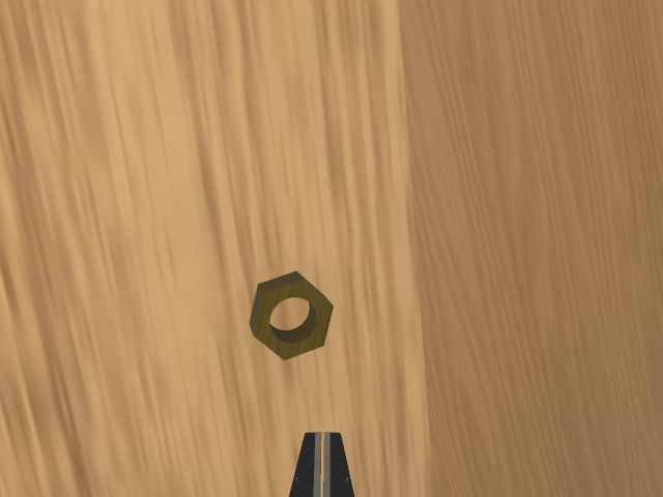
would 4.3 centimetres of forward travel leave the gripper short of the nut at x=299, y=334 Answer: Yes
What lateral correction lines the TCP up with the nut at x=299, y=334? Give it in cm. Answer: left: 0.9
How much should the hand move in the plane normal to the approach direction to point right at the surface at x=71, y=140? Give it in cm. Answer: left: 8.0, up: 5.7
